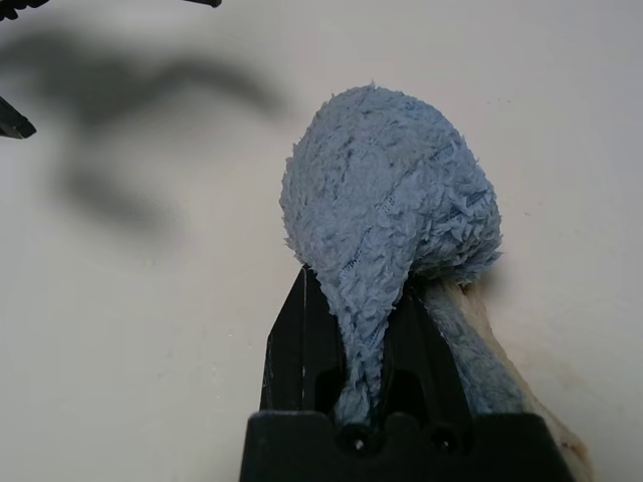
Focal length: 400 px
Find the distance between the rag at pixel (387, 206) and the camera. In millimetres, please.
89 mm
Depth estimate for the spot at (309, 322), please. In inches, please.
3.4 in
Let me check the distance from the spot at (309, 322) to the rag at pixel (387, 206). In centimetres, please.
3.1 cm
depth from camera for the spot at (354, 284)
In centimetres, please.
8.8 cm
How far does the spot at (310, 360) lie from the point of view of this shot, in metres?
0.079 m
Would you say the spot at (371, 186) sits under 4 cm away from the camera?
no
